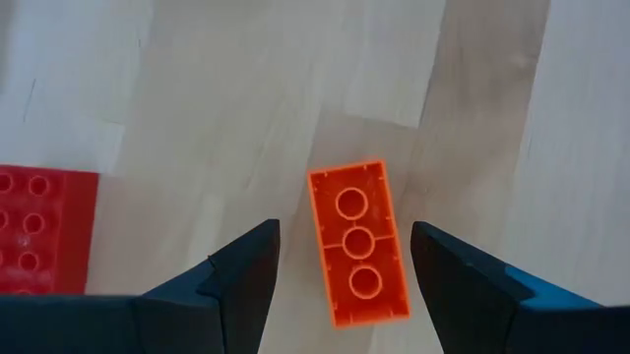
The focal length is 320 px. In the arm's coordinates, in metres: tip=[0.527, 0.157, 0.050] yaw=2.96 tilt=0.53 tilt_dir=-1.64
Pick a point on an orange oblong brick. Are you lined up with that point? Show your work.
Orange oblong brick: at (356, 244)
Where the gripper would land: (346, 236)
Offset right in the picture ≈ 0.004 m
Offset up in the picture ≈ -0.003 m
Picture right, in the arm's axes = (cos(yaw), sin(yaw)) = (cos(2.96), sin(2.96)) = (-0.984, 0.181)
Picture up, in the arm's axes = (-sin(yaw), cos(yaw)) = (-0.181, -0.984)
Move = offset right * picture right + offset up * picture up = 0.004 * (-0.984, 0.181) + (-0.003) * (-0.181, -0.984) = (-0.003, 0.004) m
Goal = tip + move = (0.527, 0.157) + (-0.003, 0.004) = (0.524, 0.161) m
Length of the move = sqrt((-0.003)^2 + 0.004^2) = 0.005 m
Lined up (within 0.02 m)? 0.005 < 0.02, so yes
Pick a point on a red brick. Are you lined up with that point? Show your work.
Red brick: at (39, 231)
Where the gripper would land: (346, 236)
Offset right in the picture ≈ -0.134 m
Offset up in the picture ≈ 0.002 m
Picture right, in the arm's axes = (cos(yaw), sin(yaw)) = (cos(2.96), sin(2.96)) = (-0.984, 0.181)
Picture up, in the arm's axes = (-sin(yaw), cos(yaw)) = (-0.181, -0.984)
Move = offset right * picture right + offset up * picture up = -0.134 * (-0.984, 0.181) + 0.002 * (-0.181, -0.984) = (0.131, -0.026) m
Goal = tip + move = (0.527, 0.157) + (0.131, -0.026) = (0.658, 0.131) m
Length of the move = sqrt(0.131^2 + (-0.026)^2) = 0.134 m
Lined up (within 0.02 m)? 0.134 >= 0.02, so no
